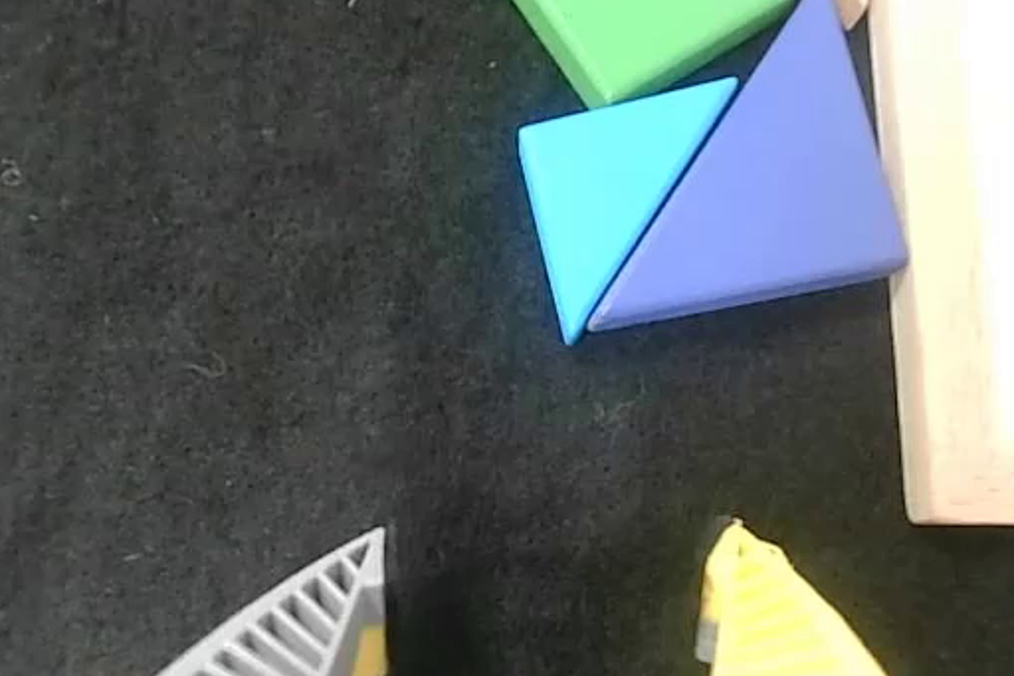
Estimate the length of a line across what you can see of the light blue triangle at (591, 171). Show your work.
Actual span ≈ 2.4 cm
Edge pixels: (521, 126), (654, 213)
Span in the image = √((654 - 521)² + (213 - 126)²) = 159 px
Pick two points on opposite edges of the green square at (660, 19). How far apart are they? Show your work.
Actual span ≈ 3.9 cm
Edge pixels: (527, 19), (779, 19)
Span in the image = 779 - 527 = 252 px
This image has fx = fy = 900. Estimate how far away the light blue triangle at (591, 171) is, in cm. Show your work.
Depth = focal length · actual span / span in the image = 900 · 2.4 / 159 = 13.6 cm
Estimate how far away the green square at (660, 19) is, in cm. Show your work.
Depth = focal length · actual span / span in the image = 900 · 3.9 / 252 = 13.9 cm
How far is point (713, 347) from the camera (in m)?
0.140
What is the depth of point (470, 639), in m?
0.137
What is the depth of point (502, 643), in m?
0.137
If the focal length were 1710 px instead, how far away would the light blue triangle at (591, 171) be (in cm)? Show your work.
Depth = focal length · actual span / span in the image = 1710 · 2.4 / 159 = 25.8 cm
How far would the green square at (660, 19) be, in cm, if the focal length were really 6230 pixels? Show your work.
Depth = focal length · actual span / span in the image = 6230 · 3.9 / 252 = 96.4 cm
